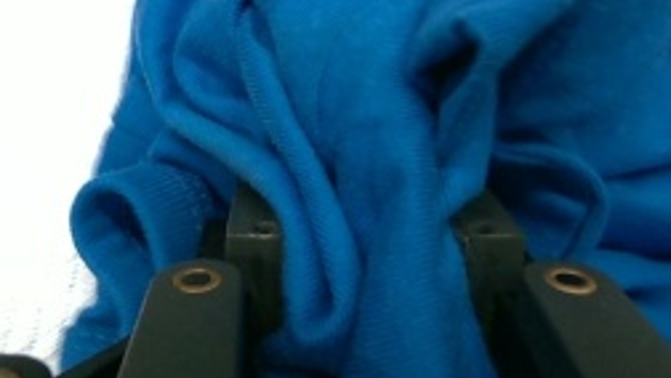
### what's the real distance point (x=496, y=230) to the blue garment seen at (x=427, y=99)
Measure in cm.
2.1 centimetres

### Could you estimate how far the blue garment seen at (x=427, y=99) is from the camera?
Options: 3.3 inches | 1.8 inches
3.3 inches

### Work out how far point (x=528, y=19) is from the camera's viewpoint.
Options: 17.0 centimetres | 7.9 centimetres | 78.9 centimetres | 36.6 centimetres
7.9 centimetres

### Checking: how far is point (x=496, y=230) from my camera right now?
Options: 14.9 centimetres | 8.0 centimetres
8.0 centimetres

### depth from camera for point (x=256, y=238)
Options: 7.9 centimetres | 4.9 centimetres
7.9 centimetres

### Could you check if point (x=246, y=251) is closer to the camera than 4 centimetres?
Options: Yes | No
No

